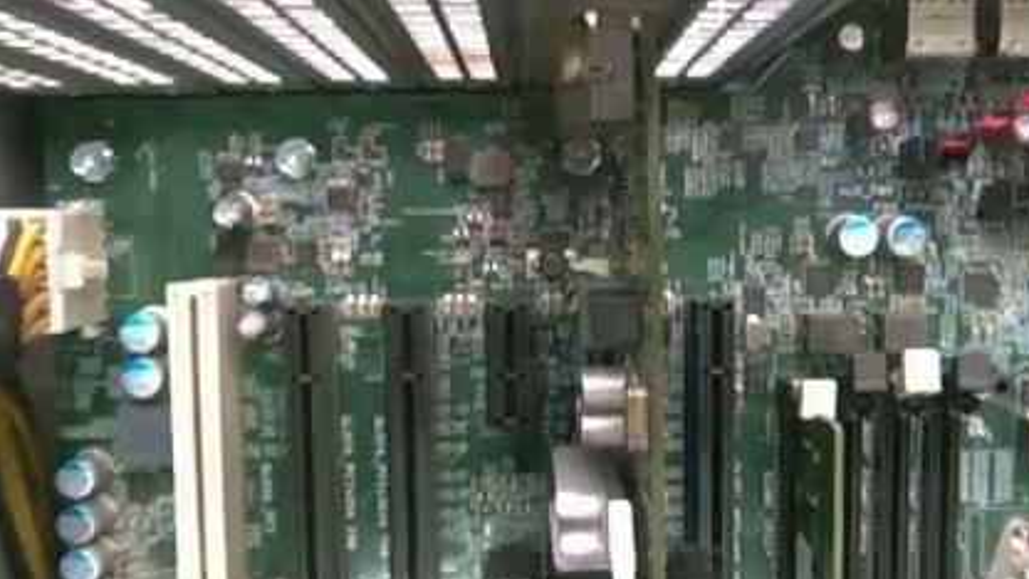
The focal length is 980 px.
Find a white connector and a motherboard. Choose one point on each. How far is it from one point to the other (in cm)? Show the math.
White connector: at (72, 231), depth ≈ 18.4 cm
Motherboard: at (1003, 342), depth ≈ 20.2 cm
Offset across the image ≈ 18.6 cm
Depth offset = 20.2 - 18.4 = 1.8 cm
Total distance = √(offset across the image² + depth offset²) = √(18.6² + 1.8²) = 18.7 cm
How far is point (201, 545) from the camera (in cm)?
19.1
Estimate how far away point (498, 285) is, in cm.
20.1
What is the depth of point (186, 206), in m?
0.199
